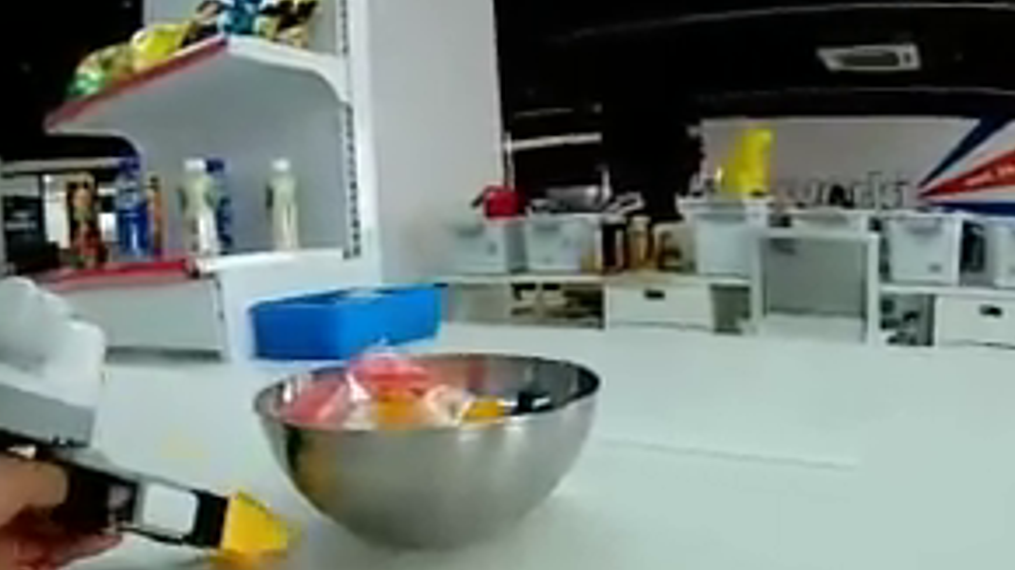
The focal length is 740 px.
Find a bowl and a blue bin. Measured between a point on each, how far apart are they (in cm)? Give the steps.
Bowl: pixel (425, 491), depth ~ 35.1 cm
Blue bin: pixel (348, 319), depth ~ 108.4 cm
Offset across the image ~ 20.0 cm
Depth offset = 108.4 - 35.1 = 73.3 cm
Total distance = sqrt(offset across the image**2 + depth offset**2) = sqrt(20.0**2 + 73.3**2) = 76.0 cm
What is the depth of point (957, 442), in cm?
51.8
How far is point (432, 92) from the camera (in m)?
3.320
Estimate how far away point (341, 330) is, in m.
1.076
